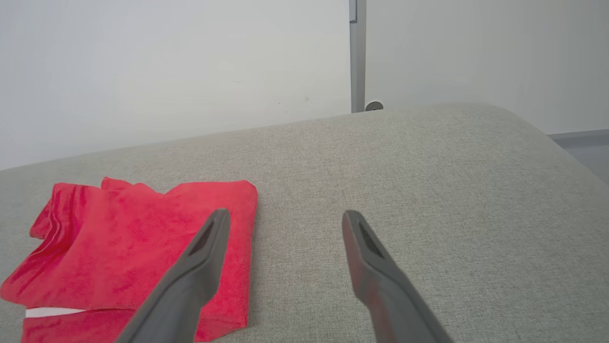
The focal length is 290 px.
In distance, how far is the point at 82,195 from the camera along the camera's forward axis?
0.932ft

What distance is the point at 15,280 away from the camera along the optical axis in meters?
0.22

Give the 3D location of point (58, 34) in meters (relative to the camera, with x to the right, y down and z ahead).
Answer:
(-0.513, -0.286, 0.537)

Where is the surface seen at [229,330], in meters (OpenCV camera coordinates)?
(-0.056, 0.118, 0.209)

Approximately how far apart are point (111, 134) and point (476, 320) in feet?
2.62

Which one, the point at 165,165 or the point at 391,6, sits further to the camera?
the point at 391,6

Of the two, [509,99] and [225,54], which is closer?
[225,54]

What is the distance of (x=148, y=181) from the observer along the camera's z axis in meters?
0.37

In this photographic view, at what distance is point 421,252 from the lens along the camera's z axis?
25.8cm

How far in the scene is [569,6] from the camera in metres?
0.63

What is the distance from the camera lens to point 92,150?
70.5 cm

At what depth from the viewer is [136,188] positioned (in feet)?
0.90

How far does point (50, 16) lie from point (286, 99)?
1.692 ft

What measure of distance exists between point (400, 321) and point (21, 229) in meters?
0.47

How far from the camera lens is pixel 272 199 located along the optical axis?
32.2cm

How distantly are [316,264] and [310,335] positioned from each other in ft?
0.19

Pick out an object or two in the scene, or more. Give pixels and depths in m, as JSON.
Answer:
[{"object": "garment", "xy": [133, 249], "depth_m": 0.227}]

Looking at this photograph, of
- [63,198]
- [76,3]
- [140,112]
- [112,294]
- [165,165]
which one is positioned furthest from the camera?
[140,112]
